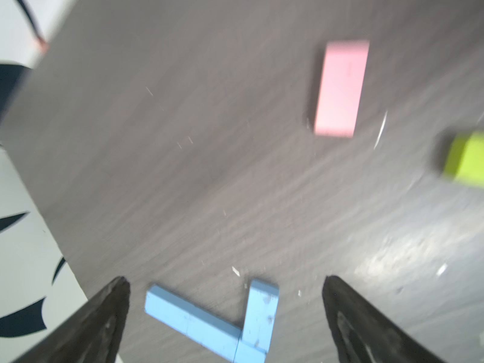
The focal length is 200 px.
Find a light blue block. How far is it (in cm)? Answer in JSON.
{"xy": [264, 294], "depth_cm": 20.2}
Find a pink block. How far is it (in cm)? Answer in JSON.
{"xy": [345, 59], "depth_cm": 15.5}
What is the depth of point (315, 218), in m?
0.191
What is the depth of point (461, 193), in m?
0.155
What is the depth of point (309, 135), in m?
0.185
